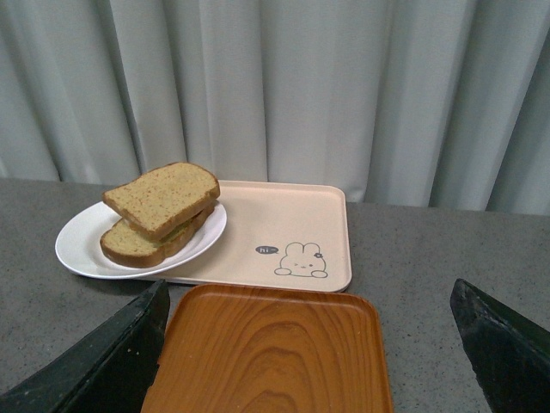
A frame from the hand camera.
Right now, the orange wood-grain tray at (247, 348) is 28.3 cm from the gripper tips.
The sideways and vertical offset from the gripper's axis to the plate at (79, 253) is 26.3 cm to the left and 19.9 cm down.
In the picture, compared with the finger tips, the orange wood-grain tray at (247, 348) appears lower.
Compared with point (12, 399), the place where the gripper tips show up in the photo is higher.
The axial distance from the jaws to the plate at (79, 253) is 27.8 cm.
